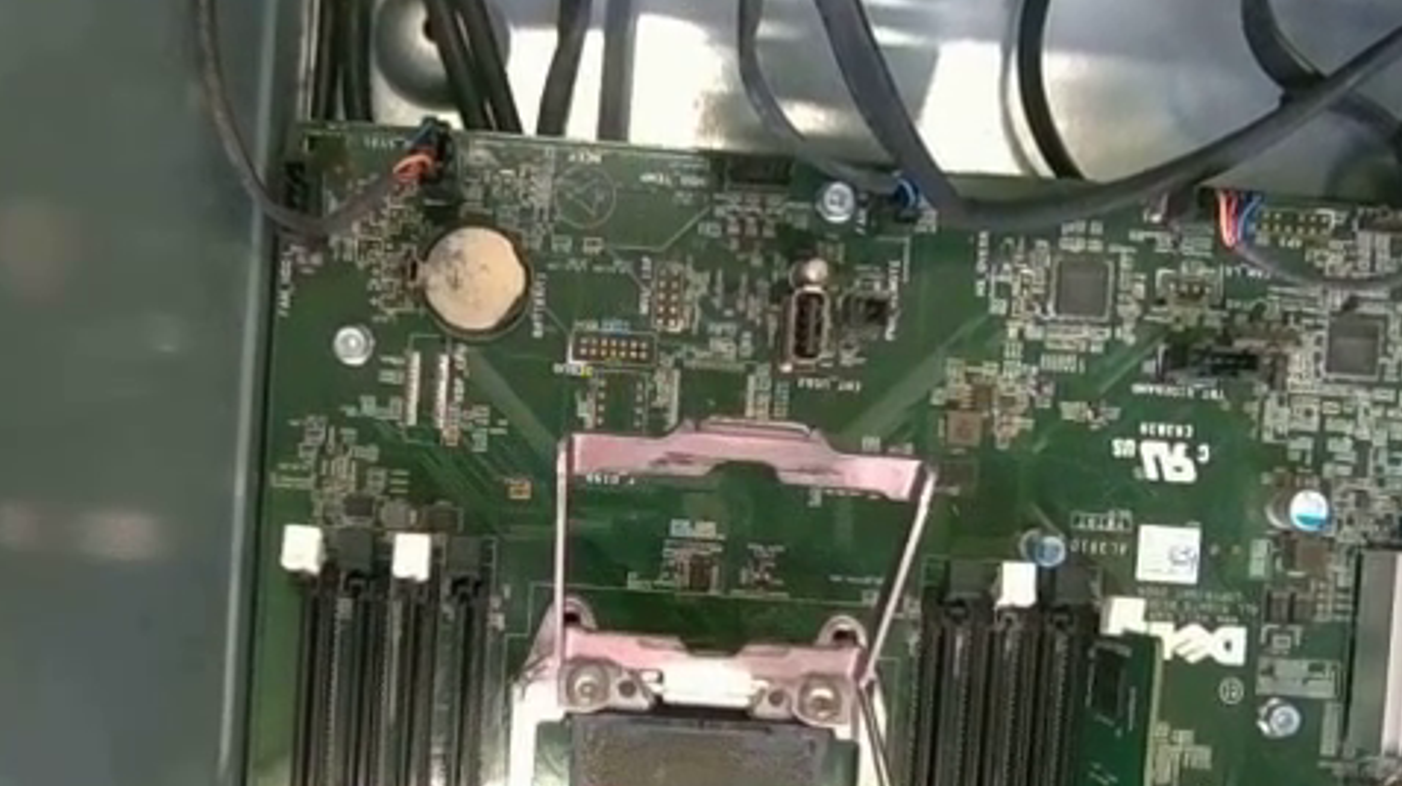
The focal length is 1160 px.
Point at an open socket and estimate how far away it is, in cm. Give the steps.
Location: (705, 749)
Endpoints: (570, 756), (854, 756)
Apparent span = 854 − 570 = 284 px
Actual span ≈ 5.8 cm
Depth = focal length × actual span ÷ apparent span = 1160 × 5.8 ÷ 284 = 23.7 cm
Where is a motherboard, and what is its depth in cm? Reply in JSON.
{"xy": [1145, 379], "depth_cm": 23.9}
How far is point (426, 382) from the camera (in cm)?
23.4
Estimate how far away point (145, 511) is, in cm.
18.4
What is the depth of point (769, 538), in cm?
23.7
